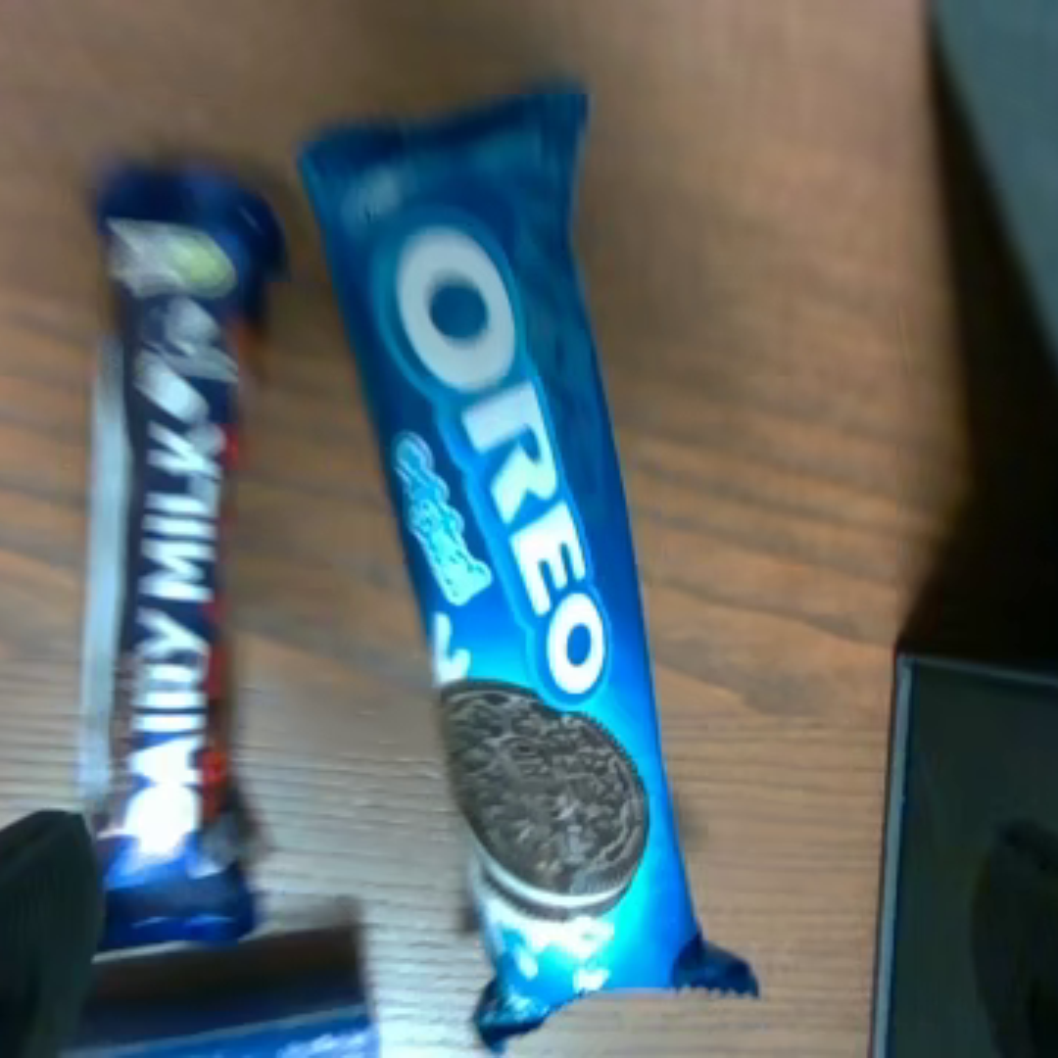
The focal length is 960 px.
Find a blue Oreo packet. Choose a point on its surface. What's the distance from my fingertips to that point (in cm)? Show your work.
Where the fingertips would meet: at (517, 867), depth ~ 9.5 cm
Blue Oreo packet: at (445, 192), depth ~ 17.2 cm
Forward = object depth - fingertip depth = 17.2 - 9.5 = 7.7 cm
Right of the fingertips ~ -1.4 cm
Down from the fingertips ~ -9.5 cm
Total distance = sqrt(forward**2 + right**2 + down**2) = sqrt(7.7**2 + (-1.4)**2 + (-9.5)**2) = 12.3 cm
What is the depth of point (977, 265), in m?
0.242
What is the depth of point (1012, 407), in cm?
24.4
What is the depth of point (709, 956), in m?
0.188
